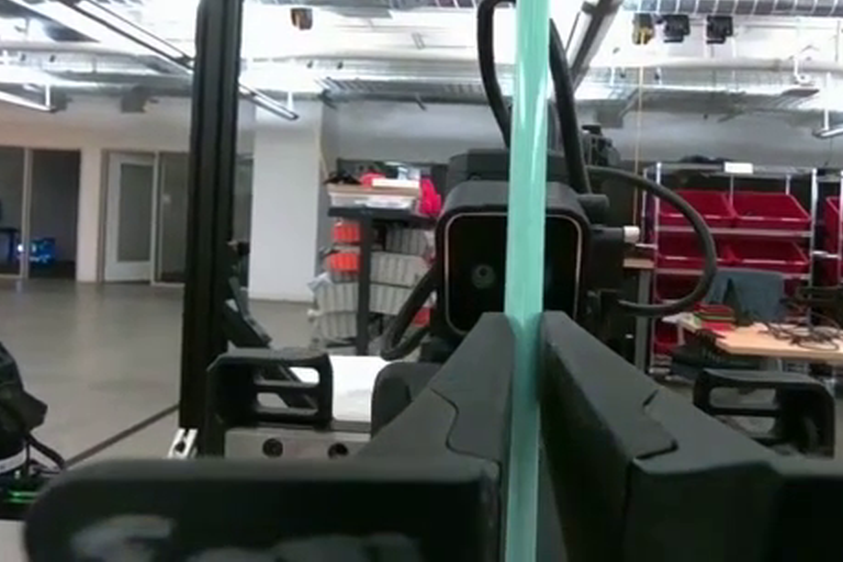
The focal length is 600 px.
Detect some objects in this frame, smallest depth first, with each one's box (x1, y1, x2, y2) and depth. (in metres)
- red storage bin: [725, 239, 810, 275], 4.066 m
- red storage bin: [731, 191, 812, 231], 4.150 m
- red storage bin: [654, 237, 733, 270], 4.159 m
- metal shelving rack: [643, 162, 817, 283], 4.410 m

